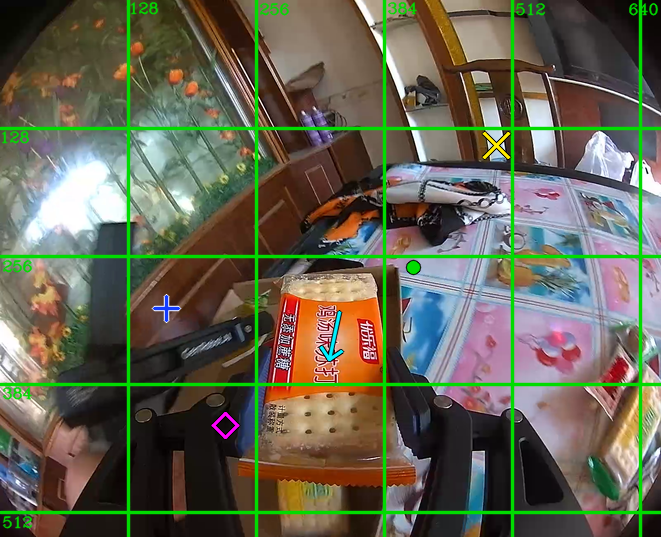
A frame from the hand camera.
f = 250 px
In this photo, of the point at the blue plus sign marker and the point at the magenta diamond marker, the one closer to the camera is the point at the magenta diamond marker.
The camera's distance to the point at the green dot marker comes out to 281 millimeters.
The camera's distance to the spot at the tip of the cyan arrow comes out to 108 millimeters.
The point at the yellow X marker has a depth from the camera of 973 millimeters.
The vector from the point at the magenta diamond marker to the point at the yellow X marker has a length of 1524 millimeters.
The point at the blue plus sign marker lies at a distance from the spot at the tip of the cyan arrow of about 927 millimeters.
